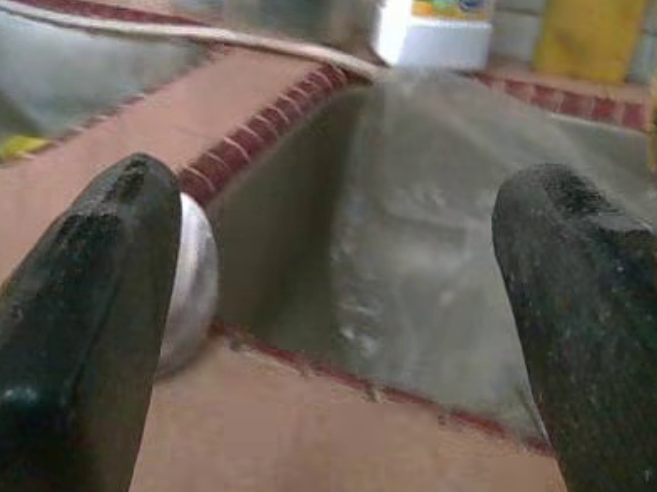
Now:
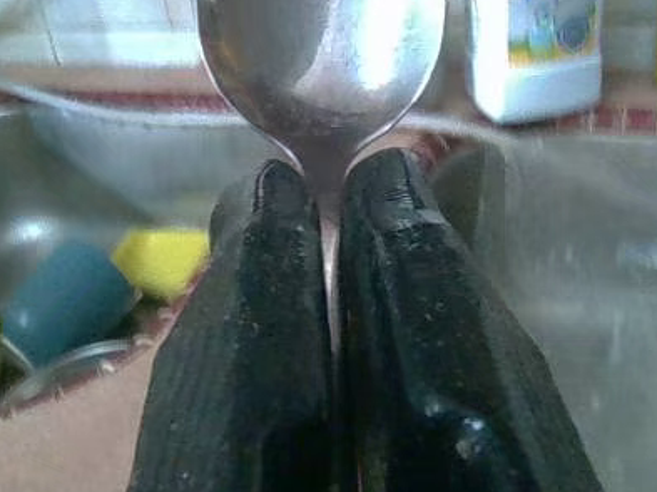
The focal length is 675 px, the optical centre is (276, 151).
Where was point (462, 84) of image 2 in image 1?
[368, 35]
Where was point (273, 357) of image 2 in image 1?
on the gripper
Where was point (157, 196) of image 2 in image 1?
[50, 107]
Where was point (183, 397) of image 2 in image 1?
on the gripper
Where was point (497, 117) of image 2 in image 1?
[393, 63]
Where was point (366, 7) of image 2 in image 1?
moved
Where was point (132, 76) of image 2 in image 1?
out of view
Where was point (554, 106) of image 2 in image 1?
[444, 63]
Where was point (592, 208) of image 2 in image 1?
[462, 152]
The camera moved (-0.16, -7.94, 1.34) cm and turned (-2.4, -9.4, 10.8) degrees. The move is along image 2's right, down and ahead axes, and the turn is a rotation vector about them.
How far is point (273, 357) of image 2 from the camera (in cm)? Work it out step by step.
In image 1: it moves with the camera, so can't triangulate
Depth ~ 5.8 cm
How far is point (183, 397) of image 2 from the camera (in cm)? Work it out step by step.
In image 1: it moves with the camera, so can't triangulate
Depth ~ 5.8 cm
